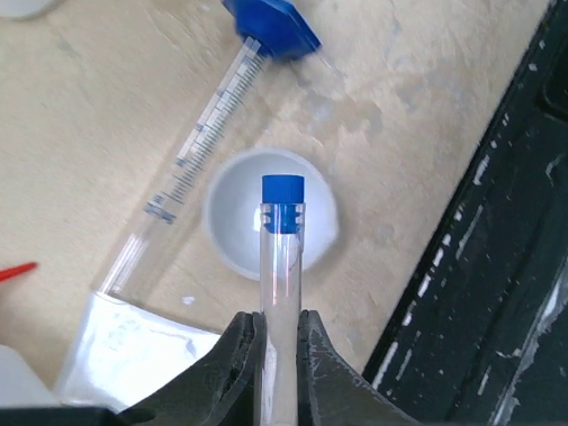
Query: Distance of the small white dish near [228, 208] from the lens in inches?
Result: 9.9
Query: Distance of the black rail near [543, 247] from the lens in inches?
Result: 9.6
Query: Distance of the surface at [123, 191] from the lens in inches?
Result: 10.6
Query: Distance of the surface at [534, 208] from the lens in inches?
Result: 9.8
Query: Distance of the surface at [443, 317] from the lens in inches?
Result: 9.5
